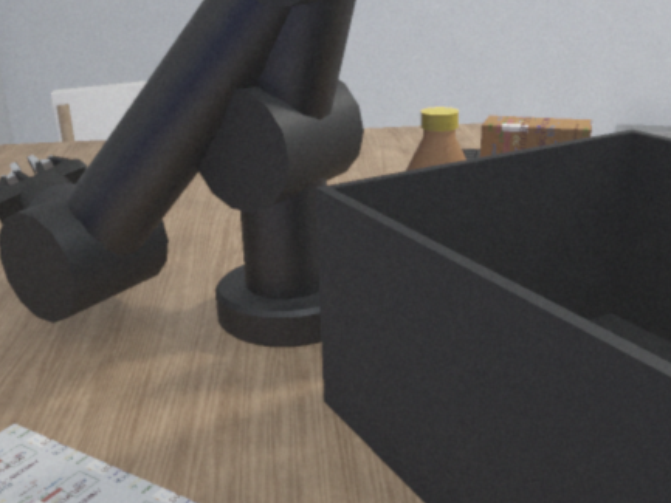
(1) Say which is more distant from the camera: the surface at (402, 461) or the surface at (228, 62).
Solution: The surface at (228, 62)
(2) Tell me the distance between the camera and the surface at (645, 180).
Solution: Approx. 645 mm
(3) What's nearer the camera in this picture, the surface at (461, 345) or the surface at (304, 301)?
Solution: The surface at (461, 345)
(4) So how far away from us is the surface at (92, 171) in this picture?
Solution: Approx. 652 mm
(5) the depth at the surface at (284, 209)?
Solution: Approx. 648 mm
